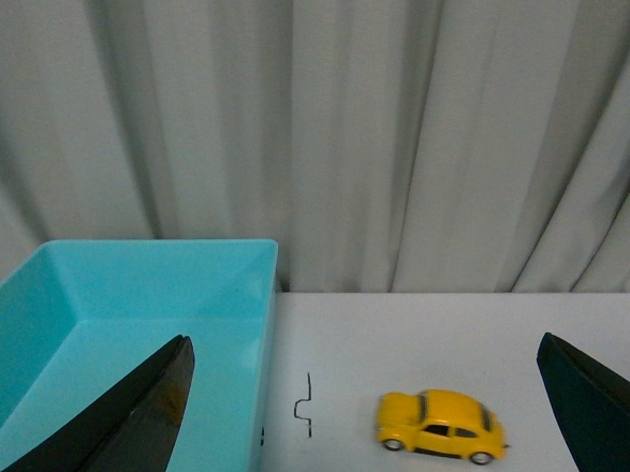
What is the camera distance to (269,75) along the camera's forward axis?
398mm

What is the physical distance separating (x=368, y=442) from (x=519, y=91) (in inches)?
13.53

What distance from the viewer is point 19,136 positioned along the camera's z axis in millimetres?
428

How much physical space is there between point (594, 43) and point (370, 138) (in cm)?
22.0

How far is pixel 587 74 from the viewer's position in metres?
0.407

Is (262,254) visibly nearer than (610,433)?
No

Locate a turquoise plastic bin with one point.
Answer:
(140, 307)

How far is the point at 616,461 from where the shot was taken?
7.5 centimetres

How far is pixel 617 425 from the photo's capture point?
0.246ft

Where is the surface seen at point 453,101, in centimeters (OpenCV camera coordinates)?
(12.8, -12.4, 39.5)

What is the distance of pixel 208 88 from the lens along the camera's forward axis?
1.274 feet

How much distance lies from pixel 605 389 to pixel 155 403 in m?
0.084

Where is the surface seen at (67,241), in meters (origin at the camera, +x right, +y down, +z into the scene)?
(-0.254, 0.006, 0.440)

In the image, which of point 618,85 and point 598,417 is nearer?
point 598,417

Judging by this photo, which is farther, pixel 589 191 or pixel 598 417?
pixel 589 191

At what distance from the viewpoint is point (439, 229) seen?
478 mm

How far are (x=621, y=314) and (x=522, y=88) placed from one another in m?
0.317

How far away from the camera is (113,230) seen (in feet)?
1.536
